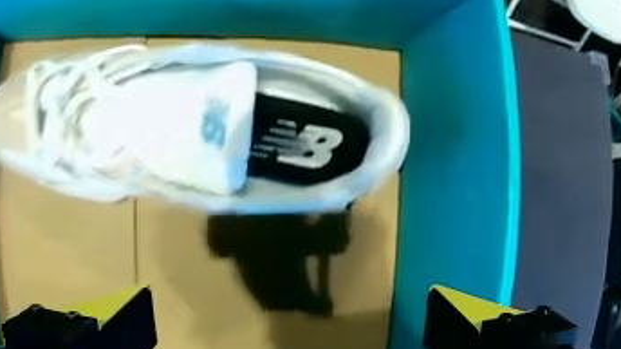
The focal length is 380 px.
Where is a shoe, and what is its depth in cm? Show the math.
Location: (203, 125)
Endpoints: (187, 204), (203, 44)
Span in the image = √((203 − 187)² + (204 − 44)²) = 161 px
Actual span ≈ 7.9 cm
Distance = focal length × actual span ÷ span in the image = 380 × 7.9 ÷ 161 = 18.6 cm
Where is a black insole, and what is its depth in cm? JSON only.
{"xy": [307, 143], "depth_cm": 25.0}
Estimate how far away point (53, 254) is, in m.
0.258
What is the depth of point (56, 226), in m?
0.260
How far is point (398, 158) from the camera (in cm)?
17.9
